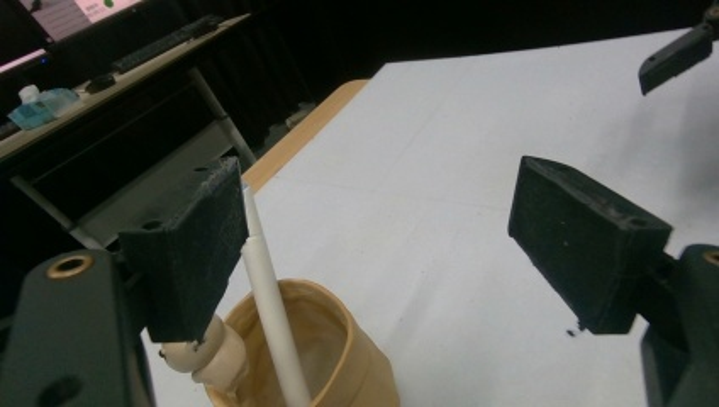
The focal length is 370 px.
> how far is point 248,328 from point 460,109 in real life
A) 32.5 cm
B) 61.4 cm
A
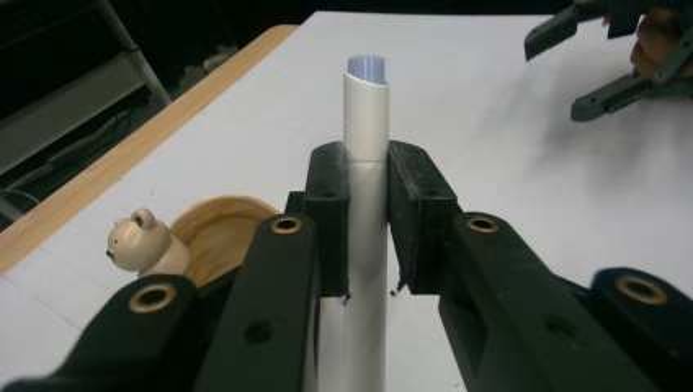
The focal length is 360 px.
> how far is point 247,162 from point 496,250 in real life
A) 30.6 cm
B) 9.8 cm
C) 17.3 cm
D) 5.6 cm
A
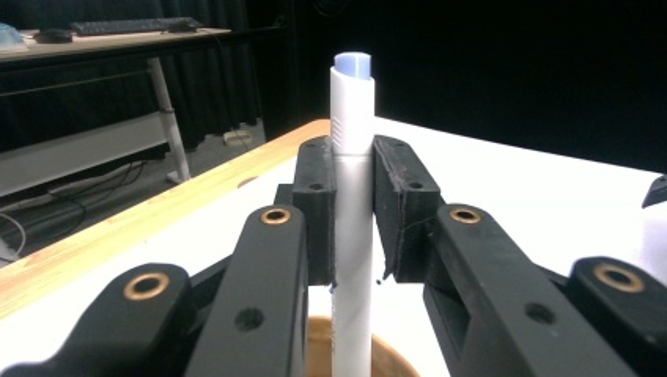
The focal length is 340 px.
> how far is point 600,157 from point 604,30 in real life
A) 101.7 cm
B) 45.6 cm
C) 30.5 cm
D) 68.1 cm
C
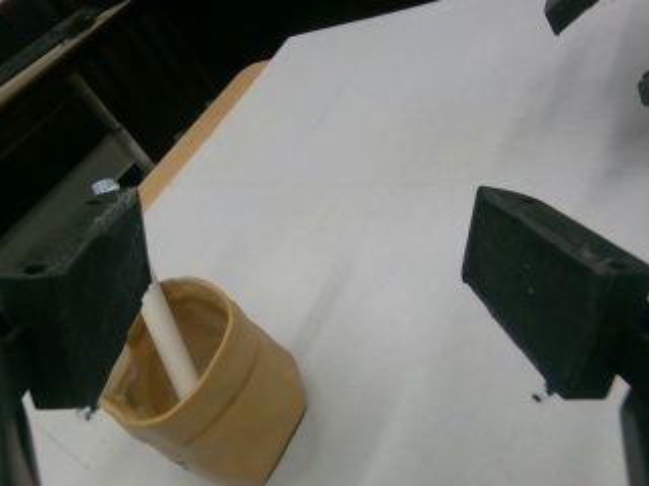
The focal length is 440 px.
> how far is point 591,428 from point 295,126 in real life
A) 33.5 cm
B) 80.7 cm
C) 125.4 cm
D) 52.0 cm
A
